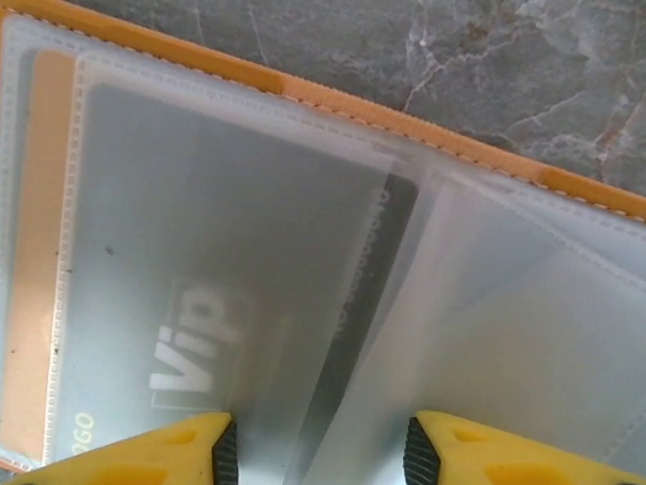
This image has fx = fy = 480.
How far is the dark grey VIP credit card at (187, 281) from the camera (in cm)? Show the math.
Actual size ≈ 5.7 cm
Endpoints: (70, 270), (378, 300)
Size in pixels = √((378 − 70)² + (300 − 270)²) = 309 px
Distance = focal length × actual size / size in pixels = 480 × 5.7 / 309 = 8.9 cm
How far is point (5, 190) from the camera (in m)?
0.089
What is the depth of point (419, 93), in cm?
7.8
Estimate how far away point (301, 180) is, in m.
0.077
